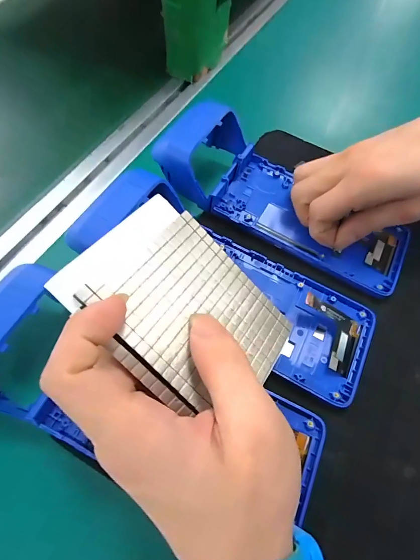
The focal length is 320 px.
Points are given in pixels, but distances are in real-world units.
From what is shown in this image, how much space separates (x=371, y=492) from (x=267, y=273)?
0.160 metres

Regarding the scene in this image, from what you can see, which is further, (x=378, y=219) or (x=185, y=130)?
(x=185, y=130)

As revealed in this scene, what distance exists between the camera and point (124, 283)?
156mm

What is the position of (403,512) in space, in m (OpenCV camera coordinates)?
(0.120, 0.143, 0.198)

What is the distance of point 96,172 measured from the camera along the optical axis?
32.1cm

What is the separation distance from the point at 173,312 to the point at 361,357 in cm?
15.0

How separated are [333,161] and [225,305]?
15.0 cm

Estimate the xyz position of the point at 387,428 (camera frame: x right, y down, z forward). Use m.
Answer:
(0.123, 0.103, 0.223)

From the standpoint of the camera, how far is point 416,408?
22.7cm

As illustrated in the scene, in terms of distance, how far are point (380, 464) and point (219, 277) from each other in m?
0.165

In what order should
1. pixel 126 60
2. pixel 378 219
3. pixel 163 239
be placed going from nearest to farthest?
pixel 163 239, pixel 378 219, pixel 126 60

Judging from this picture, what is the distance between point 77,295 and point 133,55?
0.663 meters

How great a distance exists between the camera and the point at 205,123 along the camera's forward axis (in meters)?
0.269

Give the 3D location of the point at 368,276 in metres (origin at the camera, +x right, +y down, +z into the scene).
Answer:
(0.130, -0.003, 0.262)

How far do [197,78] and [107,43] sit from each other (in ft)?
1.140

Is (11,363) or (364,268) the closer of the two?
(11,363)

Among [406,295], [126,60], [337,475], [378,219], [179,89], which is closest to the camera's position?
[337,475]

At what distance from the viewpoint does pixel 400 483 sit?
0.206 m

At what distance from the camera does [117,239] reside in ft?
0.531

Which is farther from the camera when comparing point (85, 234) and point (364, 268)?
point (364, 268)

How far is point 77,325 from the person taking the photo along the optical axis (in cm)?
12.7

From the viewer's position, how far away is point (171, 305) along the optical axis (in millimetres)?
166

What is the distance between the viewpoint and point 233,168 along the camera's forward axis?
0.288 m
